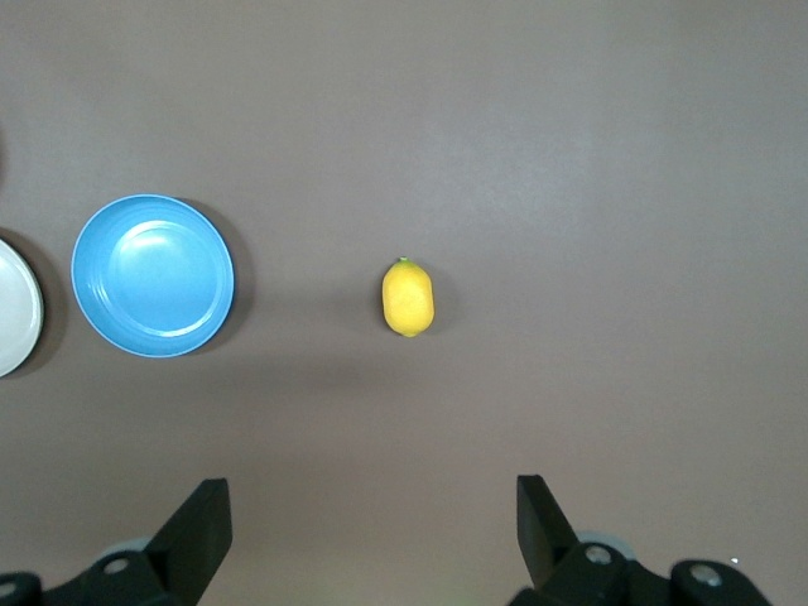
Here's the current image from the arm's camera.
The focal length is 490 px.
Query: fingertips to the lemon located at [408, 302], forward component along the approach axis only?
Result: 0.382 m
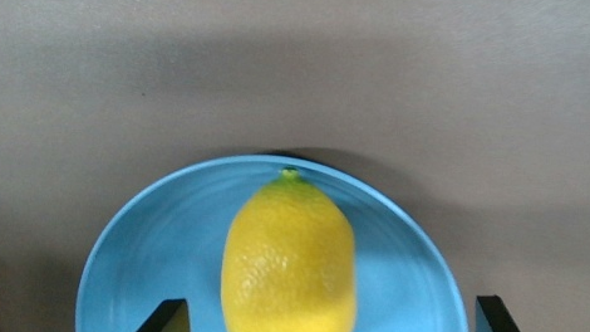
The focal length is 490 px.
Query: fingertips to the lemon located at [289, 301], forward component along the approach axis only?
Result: 0.033 m
